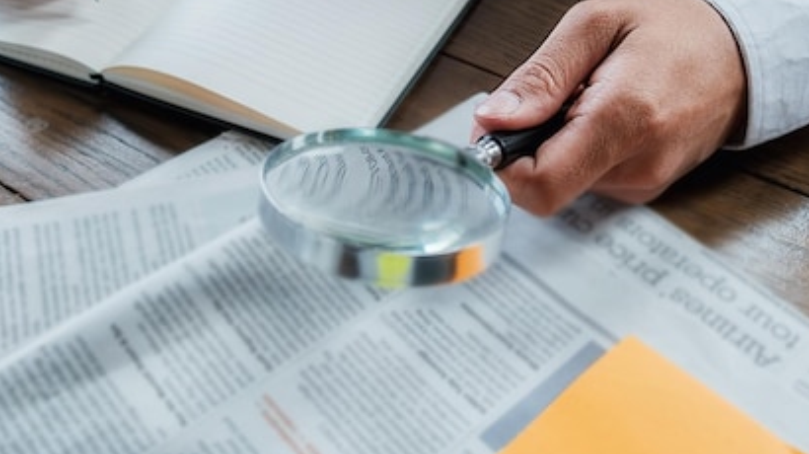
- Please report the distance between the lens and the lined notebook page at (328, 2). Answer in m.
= 0.595
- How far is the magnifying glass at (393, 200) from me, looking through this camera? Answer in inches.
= 17.3
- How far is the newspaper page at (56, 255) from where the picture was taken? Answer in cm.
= 52.0
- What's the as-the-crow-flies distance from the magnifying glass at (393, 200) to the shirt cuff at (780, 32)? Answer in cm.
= 19.8
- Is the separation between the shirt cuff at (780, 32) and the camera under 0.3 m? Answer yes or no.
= no
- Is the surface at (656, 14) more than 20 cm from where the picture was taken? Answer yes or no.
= yes
